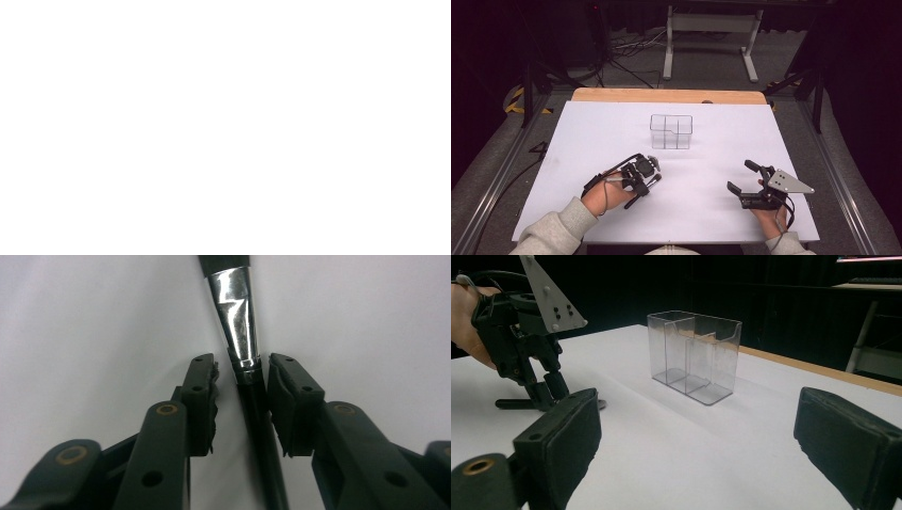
How far are the black makeup brush near <237, 309> and point <393, 350> from each other? Tell me briefly.
It's about 7.5 cm.
Give the depth of the black makeup brush near <237, 309> relative to the camera. Tell me briefly.
Approximately 8.8 cm.
How far is point <299, 441> to point <361, 317>? Tell me briefly.
It's about 6.4 cm.
How far into the scene is point <147, 310>, counting from the camera? Tell me briefly.
I'd estimate 10.2 cm.
Compute the depth of point <361, 317> in camera coordinates. Tell me briefly.
About 10.3 cm from the camera.
How far is point <211, 367> from where the picture was taken? Tell me briefly.
Its depth is about 9.1 cm.
